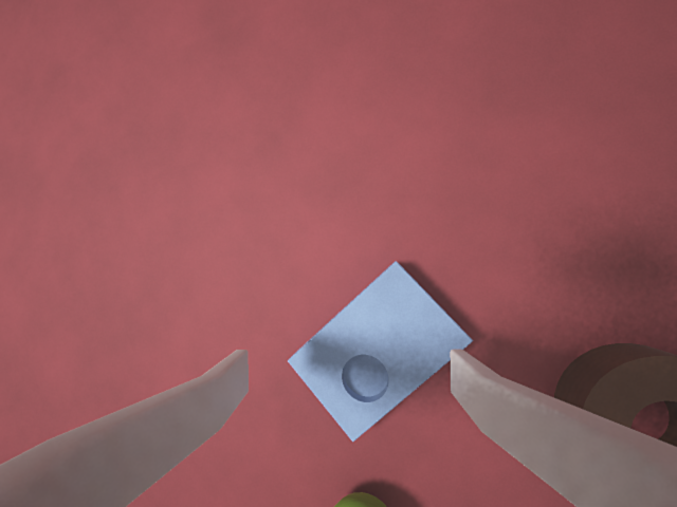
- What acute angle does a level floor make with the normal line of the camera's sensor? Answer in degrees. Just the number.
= 80
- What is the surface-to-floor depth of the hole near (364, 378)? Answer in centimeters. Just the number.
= 0.6
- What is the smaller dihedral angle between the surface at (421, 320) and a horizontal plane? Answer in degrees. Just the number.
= 0
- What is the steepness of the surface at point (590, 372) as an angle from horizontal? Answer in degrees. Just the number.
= 90
